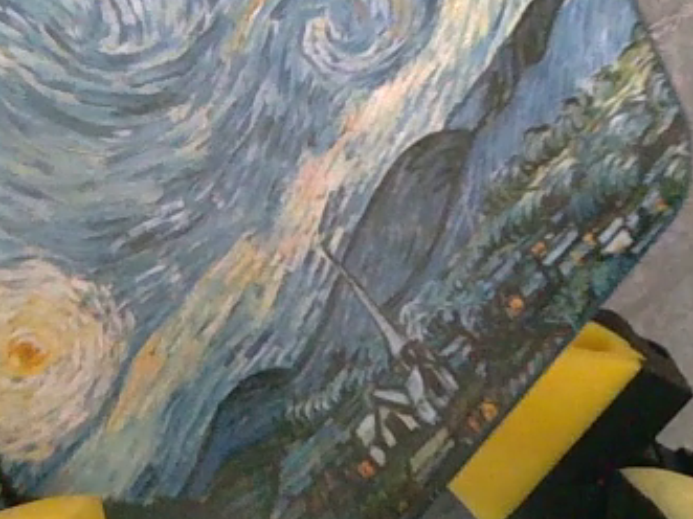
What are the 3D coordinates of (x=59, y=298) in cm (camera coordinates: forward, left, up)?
(9.8, 3.4, -0.5)

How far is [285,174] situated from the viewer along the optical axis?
11.2 cm

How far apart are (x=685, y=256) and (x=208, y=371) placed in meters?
0.209

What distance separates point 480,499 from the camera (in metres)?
0.203

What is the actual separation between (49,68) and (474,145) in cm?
6.5

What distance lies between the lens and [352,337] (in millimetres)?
120

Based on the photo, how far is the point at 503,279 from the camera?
134 mm

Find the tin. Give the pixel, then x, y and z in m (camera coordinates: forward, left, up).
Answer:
[168,61], at (0.101, 0.022, 0.025)

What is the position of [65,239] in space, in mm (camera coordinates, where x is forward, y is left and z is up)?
(97, 33, 2)

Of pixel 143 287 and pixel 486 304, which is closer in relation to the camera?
pixel 143 287

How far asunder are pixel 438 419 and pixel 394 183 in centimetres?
3.8

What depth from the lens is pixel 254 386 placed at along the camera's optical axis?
113mm

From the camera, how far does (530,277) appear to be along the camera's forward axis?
0.137 meters

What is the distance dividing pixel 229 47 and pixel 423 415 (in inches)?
2.48

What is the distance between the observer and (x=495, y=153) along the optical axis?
0.130 m

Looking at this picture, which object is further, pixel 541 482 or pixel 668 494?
pixel 541 482

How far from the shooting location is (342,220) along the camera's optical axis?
0.385 ft

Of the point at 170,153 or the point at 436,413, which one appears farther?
the point at 436,413
